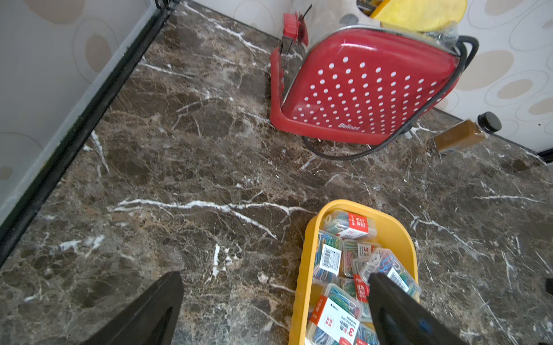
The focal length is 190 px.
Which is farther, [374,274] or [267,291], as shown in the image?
[267,291]

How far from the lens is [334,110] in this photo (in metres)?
0.313

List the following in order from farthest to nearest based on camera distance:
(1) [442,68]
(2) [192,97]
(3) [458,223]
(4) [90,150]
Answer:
(3) [458,223] > (2) [192,97] > (4) [90,150] > (1) [442,68]

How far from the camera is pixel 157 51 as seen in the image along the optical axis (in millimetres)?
361

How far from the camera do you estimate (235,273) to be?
0.273 m

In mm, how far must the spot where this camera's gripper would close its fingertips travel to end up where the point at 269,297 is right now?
212

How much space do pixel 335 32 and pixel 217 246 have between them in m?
0.299

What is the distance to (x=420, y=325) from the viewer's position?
0.063 m

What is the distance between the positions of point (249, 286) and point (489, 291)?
1.555 feet

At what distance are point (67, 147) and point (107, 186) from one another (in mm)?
107

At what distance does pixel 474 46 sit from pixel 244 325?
1.503 ft

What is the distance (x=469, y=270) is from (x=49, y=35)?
0.787 meters

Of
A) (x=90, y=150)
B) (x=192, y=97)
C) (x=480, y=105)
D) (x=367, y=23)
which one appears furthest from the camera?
(x=480, y=105)

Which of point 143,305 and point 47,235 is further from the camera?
point 47,235

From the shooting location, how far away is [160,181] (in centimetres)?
28.9

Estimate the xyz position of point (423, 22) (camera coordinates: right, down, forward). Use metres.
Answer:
(0.192, -0.180, 0.247)

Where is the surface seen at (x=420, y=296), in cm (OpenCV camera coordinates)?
(25.6, 20.2, 33.6)

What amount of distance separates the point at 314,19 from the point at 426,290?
449 millimetres

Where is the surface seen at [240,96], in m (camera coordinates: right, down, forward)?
(-0.065, -0.138, 0.378)

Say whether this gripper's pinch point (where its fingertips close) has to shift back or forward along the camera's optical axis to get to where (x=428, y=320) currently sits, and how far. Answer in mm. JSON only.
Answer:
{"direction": "back", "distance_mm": 31}

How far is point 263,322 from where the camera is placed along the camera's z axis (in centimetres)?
26.1

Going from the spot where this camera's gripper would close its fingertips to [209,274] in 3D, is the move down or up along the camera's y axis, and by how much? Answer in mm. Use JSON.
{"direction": "down", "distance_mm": 81}

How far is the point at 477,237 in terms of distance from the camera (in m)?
0.416

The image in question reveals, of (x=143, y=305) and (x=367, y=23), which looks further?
(x=367, y=23)

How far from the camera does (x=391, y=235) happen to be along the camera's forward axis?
31.1 centimetres

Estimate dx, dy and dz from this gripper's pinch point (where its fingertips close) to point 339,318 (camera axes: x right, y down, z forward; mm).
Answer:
(81, 119, 144)

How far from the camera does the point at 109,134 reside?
29.1 cm
